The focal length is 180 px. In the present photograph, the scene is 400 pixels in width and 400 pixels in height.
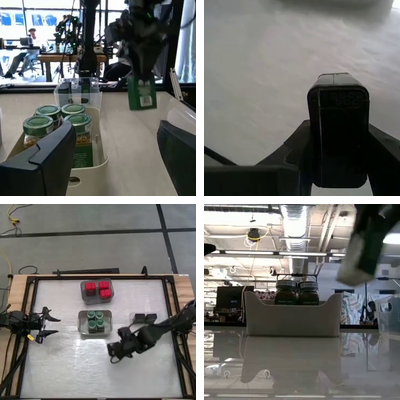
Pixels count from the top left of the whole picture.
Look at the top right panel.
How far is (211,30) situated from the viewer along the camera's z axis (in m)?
0.35

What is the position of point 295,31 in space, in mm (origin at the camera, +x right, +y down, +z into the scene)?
(-9, -99, 266)

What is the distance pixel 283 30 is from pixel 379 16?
0.14m

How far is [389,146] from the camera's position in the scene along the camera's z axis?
0.07 metres

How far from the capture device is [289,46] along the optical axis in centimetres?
27.6

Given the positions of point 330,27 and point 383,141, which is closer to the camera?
point 383,141

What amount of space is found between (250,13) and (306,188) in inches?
11.64

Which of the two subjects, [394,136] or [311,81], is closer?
[394,136]

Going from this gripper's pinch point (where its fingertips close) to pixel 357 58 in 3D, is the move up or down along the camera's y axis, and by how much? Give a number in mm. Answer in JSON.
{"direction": "up", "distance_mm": 71}

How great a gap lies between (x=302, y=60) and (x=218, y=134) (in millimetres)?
272

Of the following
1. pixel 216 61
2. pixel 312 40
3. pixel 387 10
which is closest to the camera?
pixel 387 10

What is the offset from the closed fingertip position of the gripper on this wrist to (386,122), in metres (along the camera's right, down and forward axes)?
(0.092, 0.013, 0.118)

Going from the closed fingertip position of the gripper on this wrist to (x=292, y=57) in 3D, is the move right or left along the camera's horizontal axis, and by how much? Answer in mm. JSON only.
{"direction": "left", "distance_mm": 36}

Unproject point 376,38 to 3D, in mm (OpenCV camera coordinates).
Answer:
(93, -75, 212)

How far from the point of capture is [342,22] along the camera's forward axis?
0.752 ft

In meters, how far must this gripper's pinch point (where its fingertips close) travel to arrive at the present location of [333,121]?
0.03

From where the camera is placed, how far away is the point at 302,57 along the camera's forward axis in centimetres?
26.9

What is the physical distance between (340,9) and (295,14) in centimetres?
6.9

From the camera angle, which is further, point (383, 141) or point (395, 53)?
point (395, 53)

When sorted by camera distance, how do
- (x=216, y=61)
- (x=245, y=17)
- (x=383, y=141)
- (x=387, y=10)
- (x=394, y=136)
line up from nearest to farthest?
(x=383, y=141)
(x=387, y=10)
(x=394, y=136)
(x=245, y=17)
(x=216, y=61)

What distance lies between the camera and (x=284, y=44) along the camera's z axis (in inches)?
11.01

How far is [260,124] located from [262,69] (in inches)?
4.14

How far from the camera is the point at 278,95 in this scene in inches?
12.03

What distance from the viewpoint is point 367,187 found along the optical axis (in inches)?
10.18

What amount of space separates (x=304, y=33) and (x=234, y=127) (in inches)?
9.59

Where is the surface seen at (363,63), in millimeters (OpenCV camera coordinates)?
(81, -46, 226)

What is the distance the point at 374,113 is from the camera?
9.10 inches
